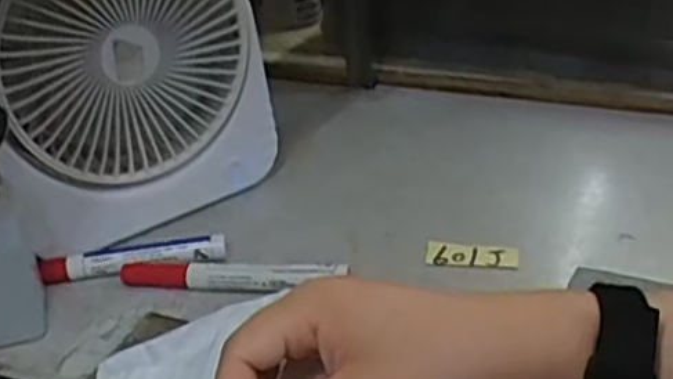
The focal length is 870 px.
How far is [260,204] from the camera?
64.1cm

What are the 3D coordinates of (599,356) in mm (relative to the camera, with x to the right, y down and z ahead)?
(106, 67, 349)

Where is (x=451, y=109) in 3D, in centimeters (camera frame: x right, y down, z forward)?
(9.8, -6.8, 74.0)

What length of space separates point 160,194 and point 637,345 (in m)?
0.35

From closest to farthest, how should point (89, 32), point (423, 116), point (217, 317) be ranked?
1. point (217, 317)
2. point (89, 32)
3. point (423, 116)

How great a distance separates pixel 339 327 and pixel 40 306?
238mm

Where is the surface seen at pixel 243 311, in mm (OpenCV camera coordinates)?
(-50, 67, 479)

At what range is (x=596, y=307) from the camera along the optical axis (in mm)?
359

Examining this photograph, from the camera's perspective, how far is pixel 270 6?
99.2 centimetres

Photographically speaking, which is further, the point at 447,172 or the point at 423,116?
the point at 423,116

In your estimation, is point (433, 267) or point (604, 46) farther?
point (604, 46)

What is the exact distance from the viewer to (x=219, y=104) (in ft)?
1.99

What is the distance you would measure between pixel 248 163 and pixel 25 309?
0.19 meters

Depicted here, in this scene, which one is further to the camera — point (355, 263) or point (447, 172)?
point (447, 172)

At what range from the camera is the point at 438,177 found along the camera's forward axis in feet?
2.07

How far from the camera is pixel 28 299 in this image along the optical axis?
51.7 cm

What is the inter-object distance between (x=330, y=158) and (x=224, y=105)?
0.10 metres

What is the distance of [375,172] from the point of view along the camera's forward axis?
0.65 metres

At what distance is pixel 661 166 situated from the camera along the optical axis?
0.64 meters

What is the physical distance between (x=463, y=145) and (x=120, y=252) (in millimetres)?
272

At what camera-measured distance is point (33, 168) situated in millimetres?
547

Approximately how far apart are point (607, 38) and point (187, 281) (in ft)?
1.44

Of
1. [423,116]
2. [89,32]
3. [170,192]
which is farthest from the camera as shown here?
[423,116]
